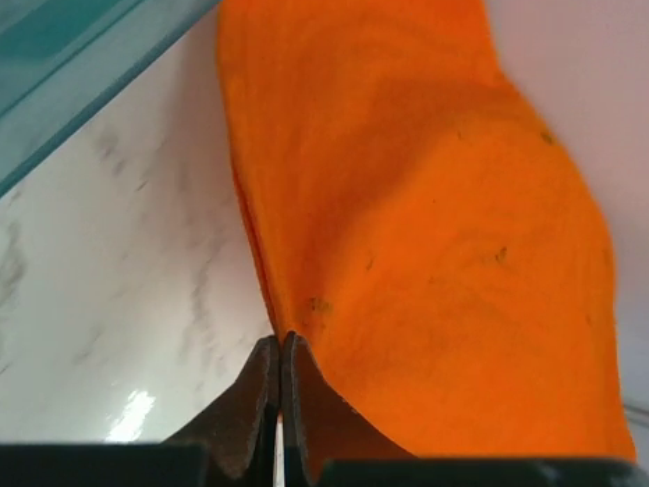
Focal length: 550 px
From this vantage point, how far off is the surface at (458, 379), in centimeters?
The surface at (458, 379) sits about 32.8 centimeters away.
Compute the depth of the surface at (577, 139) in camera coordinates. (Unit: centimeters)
Somewhere near 45.9 centimeters.
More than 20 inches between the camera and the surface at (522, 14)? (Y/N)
N
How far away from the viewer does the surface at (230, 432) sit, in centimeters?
8.1 centimeters or so.
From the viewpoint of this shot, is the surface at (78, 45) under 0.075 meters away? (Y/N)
N
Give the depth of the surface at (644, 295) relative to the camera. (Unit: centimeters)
The surface at (644, 295) sits about 60.9 centimeters away.
